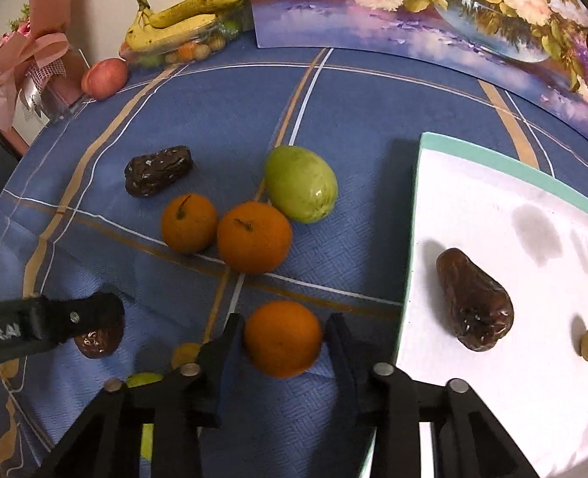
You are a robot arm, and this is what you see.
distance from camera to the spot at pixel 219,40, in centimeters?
Close to 28.4 centimeters.
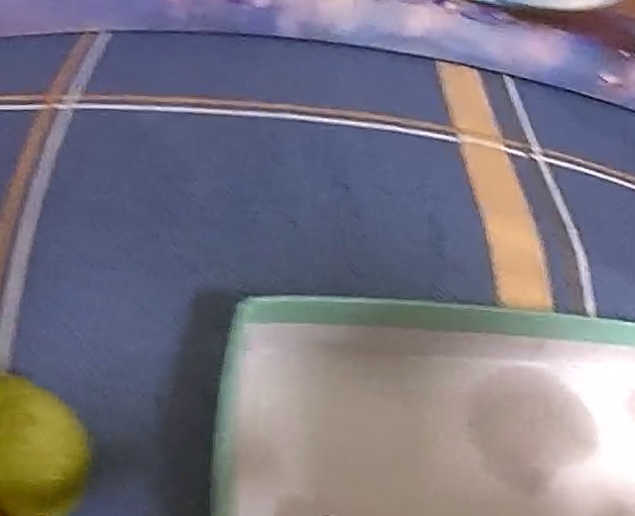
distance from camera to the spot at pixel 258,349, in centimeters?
Close to 20.4 centimeters.
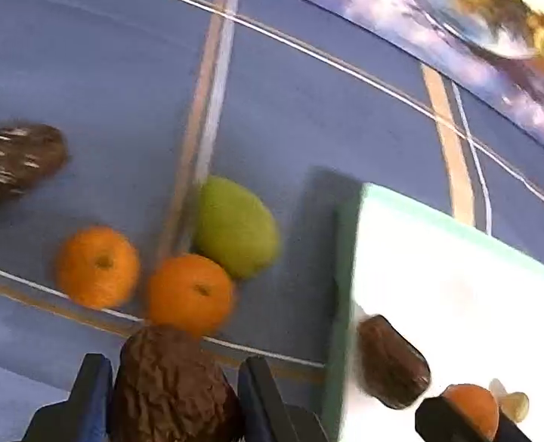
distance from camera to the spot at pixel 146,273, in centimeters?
Close to 21.3 centimeters.
